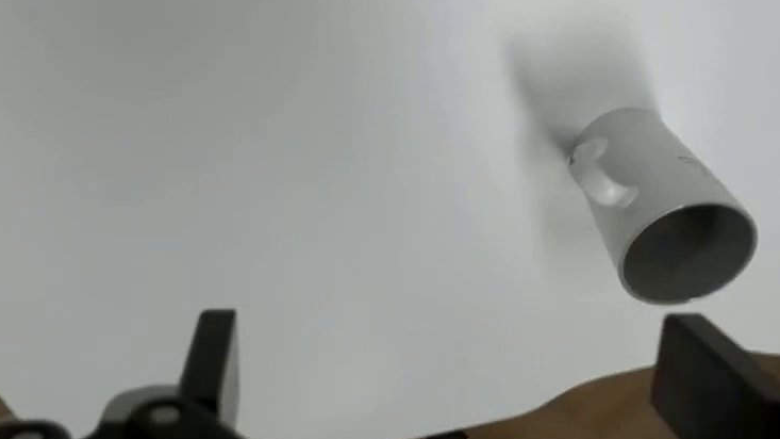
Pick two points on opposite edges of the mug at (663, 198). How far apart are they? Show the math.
Actual size ~ 7.8 cm
Edges: (607, 249), (703, 164)
Size in pixels = sqrt((703 - 607)**2 + (249 - 164)**2) = 128 px
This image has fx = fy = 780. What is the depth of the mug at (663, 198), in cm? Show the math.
Depth = focal length * actual size / size in pixels = 780 * 7.8 / 128 = 47.5 cm
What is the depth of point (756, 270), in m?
0.66
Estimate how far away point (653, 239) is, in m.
0.53
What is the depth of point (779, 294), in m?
0.68
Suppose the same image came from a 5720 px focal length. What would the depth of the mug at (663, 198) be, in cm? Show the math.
Depth = focal length * actual size / size in pixels = 5720 * 7.8 / 128 = 348.6 cm
